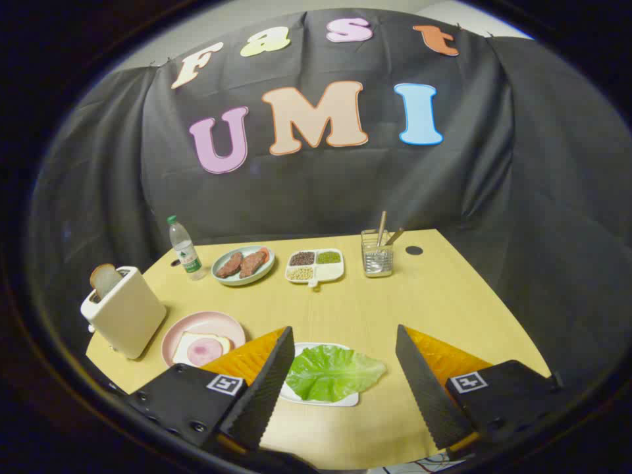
Is a crinkled green lettuce leaf visible?
Yes.
For this image, is the pale wooden table at [450, 296] less than 0.65 m away from the camera?
Yes.
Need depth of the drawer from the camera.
Not found.
is the spot at pixel [492, 253] closer than 0.3 m to the camera
No.
Determine whether the small white rectangular tray at [346, 400] is located at a distance greater than 0.1 m from the camera.
Yes.
How far back from the lens is the spot at pixel [488, 207]?
Roughly 0.658 m.
